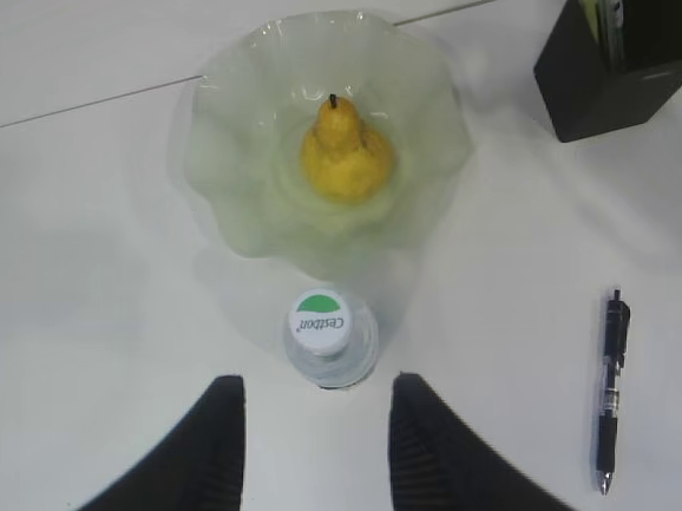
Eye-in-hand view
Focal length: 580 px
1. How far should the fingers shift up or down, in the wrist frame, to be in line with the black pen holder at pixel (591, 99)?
Up by 3.3 cm
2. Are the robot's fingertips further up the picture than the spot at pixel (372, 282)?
No
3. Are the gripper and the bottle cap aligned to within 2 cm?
No
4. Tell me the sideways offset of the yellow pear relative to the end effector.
Right by 2.5 cm
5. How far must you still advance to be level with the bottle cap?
15.8 cm
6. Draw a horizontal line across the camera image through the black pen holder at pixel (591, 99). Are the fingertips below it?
Yes
